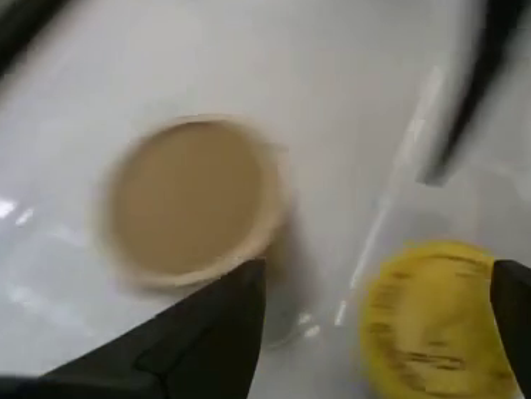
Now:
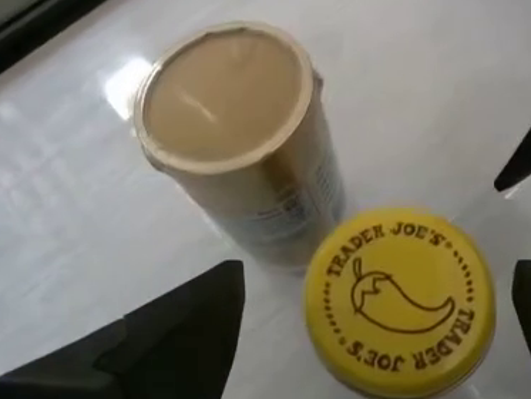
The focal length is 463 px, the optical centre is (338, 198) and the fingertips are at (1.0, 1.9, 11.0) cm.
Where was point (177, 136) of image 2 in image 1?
[153, 252]
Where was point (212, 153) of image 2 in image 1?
[195, 261]
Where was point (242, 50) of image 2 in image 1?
[192, 146]
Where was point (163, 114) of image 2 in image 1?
[130, 231]
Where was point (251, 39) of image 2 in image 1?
[197, 132]
